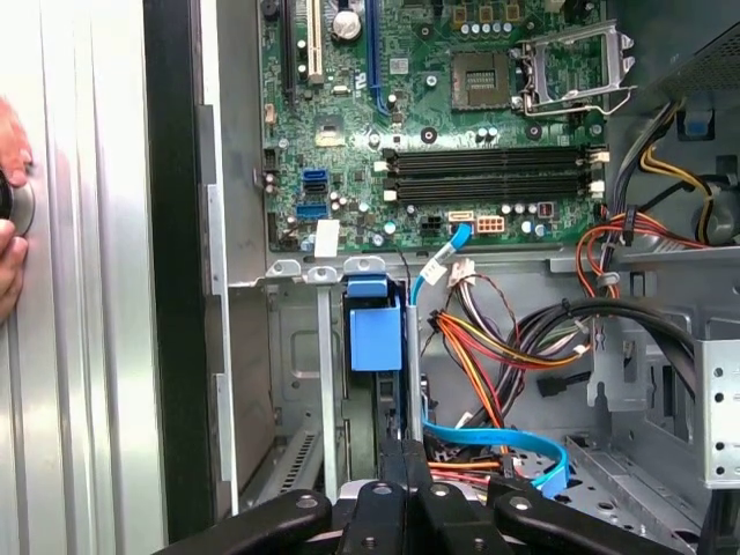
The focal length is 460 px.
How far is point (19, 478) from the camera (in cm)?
36.4
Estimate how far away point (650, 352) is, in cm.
33.1
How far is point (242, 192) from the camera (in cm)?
29.4
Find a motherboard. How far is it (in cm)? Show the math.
Position in the image: (401, 135)
Edges: (264, 126), (604, 126)
Size in the image = 604 − 264 = 340 px
Actual size ≈ 24.4 cm
Depth = focal length × actual size ÷ size in the image = 460 × 24.4 ÷ 340 = 33.0 cm
